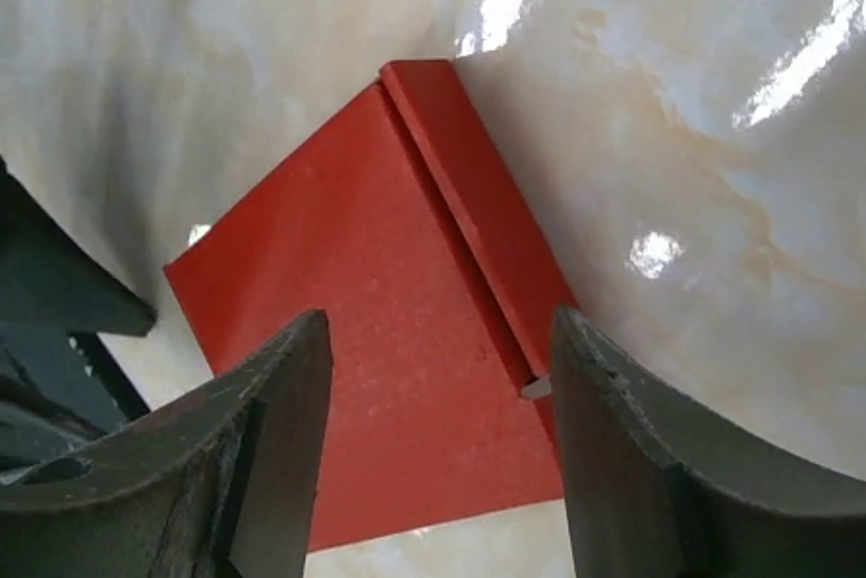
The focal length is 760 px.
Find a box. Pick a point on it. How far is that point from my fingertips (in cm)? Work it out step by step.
Where the fingertips would meet: pixel (441, 325), depth ≈ 14.9 cm
Box: pixel (393, 225), depth ≈ 18.3 cm
Forward = object depth - fingertip depth = 18.3 - 14.9 = 3.4 cm
Right of the fingertips ≈ -1.2 cm
Down from the fingertips ≈ -2.0 cm
Straight-line distance = sqrt(forward^2 + right^2 + down^2) = sqrt(3.4^2 + (-1.2)^2 + (-2.0)^2) = 4.1 cm
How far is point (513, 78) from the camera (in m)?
0.19
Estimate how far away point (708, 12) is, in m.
0.15
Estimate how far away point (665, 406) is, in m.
0.10
